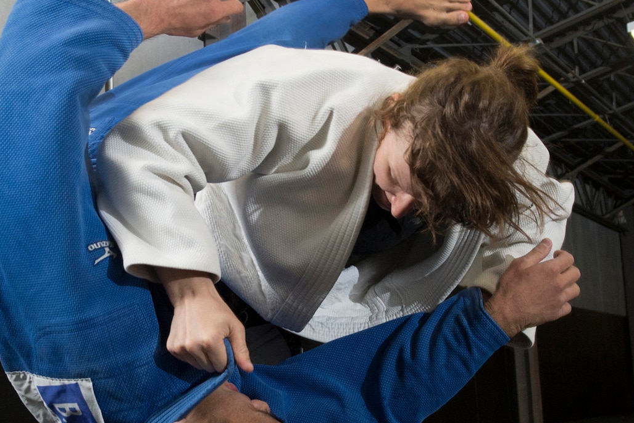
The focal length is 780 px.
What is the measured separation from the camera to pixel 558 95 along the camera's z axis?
10.0 metres

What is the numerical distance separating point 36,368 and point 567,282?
0.90 metres

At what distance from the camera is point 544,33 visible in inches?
319

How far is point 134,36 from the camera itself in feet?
4.09

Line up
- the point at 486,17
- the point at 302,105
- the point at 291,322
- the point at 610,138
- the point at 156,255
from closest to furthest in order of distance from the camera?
1. the point at 156,255
2. the point at 302,105
3. the point at 291,322
4. the point at 486,17
5. the point at 610,138

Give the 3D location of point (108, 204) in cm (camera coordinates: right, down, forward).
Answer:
(-30, -1, 111)

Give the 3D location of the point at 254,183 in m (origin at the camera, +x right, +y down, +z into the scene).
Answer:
(-0.11, -0.05, 1.36)

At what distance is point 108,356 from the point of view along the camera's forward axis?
1.07m

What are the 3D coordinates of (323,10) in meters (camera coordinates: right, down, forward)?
(0.01, -0.42, 1.67)

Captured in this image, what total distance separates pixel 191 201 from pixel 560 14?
26.6 ft

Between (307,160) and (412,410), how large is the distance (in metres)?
0.49

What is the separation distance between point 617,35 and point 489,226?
27.9 feet

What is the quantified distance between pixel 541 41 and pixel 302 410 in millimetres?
6912

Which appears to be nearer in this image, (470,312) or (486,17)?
(470,312)

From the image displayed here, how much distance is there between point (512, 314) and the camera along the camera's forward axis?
1.39 metres

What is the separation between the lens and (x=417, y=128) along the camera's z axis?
1185 millimetres

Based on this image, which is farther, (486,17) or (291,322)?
(486,17)

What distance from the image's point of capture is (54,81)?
106 cm

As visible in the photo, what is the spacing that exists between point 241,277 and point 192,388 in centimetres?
35

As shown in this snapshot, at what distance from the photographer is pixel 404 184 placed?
122 cm

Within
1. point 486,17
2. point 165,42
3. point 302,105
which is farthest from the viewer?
point 486,17

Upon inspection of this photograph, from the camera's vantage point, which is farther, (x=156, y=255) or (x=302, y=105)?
(x=302, y=105)

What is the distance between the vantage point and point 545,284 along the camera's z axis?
1.39 m
